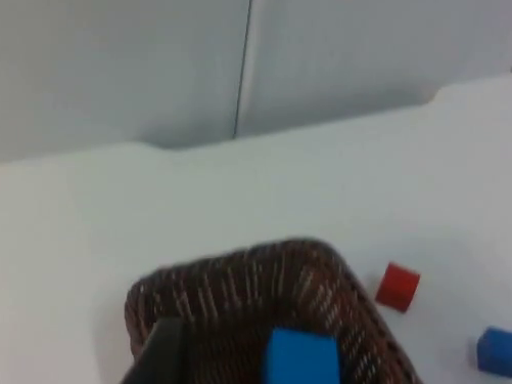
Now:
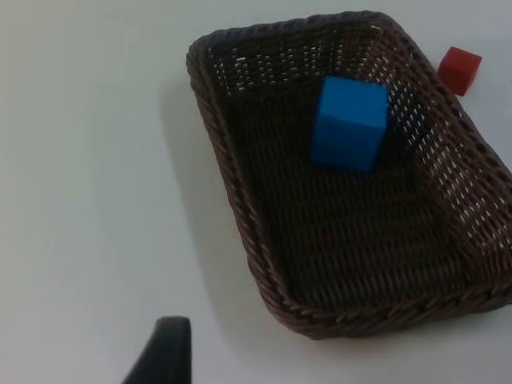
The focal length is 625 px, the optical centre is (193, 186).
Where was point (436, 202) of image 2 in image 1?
out of view
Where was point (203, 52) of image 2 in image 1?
[143, 301]
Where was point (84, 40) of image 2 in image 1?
[6, 251]
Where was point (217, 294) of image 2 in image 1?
out of view
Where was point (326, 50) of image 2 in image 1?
[268, 277]
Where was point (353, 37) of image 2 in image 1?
[294, 265]
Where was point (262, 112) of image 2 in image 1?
[205, 348]
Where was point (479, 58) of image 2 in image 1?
[417, 277]
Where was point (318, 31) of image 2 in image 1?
[259, 263]
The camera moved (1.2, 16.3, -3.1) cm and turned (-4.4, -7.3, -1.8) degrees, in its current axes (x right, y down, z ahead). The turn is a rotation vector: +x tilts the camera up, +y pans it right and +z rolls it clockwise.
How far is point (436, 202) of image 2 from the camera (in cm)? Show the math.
Same point in image 1: out of view, so can't triangulate
Depth by eye ≈ 49.2 cm
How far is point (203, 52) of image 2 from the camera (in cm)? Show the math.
Same point in image 1: (143, 301)
Lens distortion: small
Corrected for the turn = (143, 301) rotated by (4.4, 7.3, 1.8) degrees = (220, 251)
Parallax in y = 251 − 52 = 199 px
Pixels from centre = 251 − 186 = 65 px
Depth = (focal length × move down − pixels from centre × move ahead) ÷ parallax = (625 × 16.3 − 65 × (-3.1)) ÷ 199 = (10187.5 − (-201.5)) ÷ 199 = 10389 ÷ 199 = 52.2 cm
